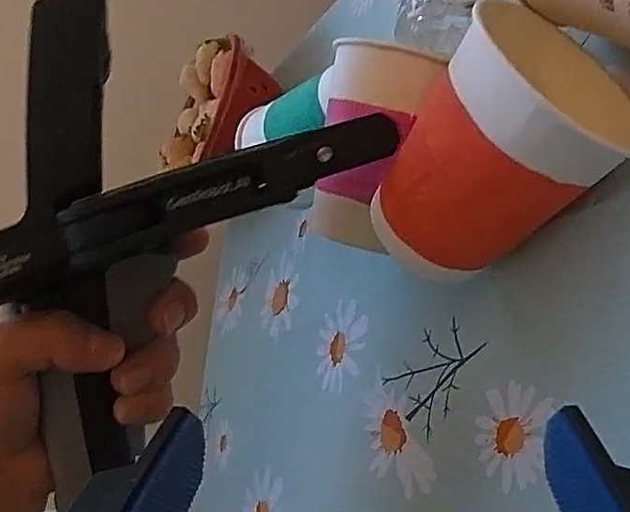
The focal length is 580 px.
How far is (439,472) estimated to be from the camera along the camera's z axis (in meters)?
0.225

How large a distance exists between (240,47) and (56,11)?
315 mm

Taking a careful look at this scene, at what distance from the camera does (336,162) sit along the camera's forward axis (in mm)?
217

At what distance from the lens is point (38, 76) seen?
18.2 centimetres

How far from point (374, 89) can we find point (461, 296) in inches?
3.81

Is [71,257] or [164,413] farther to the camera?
[164,413]

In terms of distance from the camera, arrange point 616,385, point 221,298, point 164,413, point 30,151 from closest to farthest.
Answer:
point 616,385 < point 30,151 < point 164,413 < point 221,298

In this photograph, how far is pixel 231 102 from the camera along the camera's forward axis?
46.0 cm

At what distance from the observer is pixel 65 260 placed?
189 mm

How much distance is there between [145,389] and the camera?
228mm

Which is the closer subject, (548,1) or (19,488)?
(548,1)

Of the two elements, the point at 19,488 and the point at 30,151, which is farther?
the point at 19,488

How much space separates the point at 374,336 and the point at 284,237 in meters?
0.166

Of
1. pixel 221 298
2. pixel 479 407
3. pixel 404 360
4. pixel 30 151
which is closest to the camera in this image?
pixel 30 151

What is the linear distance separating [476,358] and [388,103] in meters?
0.113

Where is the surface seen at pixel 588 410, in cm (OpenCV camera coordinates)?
(8.8, 5.1, 16.9)

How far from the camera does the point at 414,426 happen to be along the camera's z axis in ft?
0.812

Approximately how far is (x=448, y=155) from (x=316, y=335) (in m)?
0.199

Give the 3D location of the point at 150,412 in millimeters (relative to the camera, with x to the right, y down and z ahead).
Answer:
(-70, 65, 232)

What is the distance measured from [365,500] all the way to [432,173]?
166mm

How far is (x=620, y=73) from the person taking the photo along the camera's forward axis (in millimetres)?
191

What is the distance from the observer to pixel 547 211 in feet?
0.590

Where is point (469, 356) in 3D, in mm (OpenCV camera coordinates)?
(63, 41, 229)
